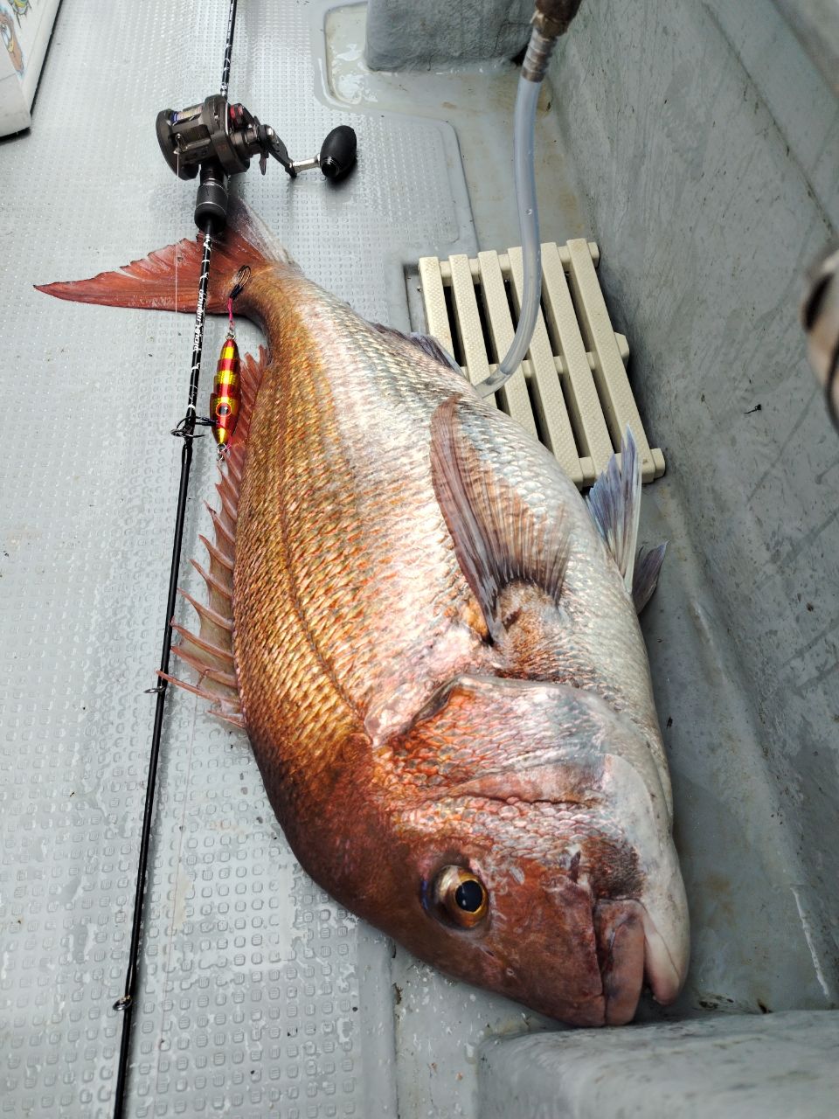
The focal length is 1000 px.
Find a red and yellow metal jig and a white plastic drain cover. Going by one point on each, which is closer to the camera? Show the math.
Red and yellow metal jig: at (228, 376), depth ≈ 71.6 cm
White plastic drain cover: at (556, 357), depth ≈ 79.6 cm
Comparison: 71.6 < 79.6
Closer to the camera: red and yellow metal jig
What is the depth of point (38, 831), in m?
0.624
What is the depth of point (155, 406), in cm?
79.6
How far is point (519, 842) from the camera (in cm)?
47.7
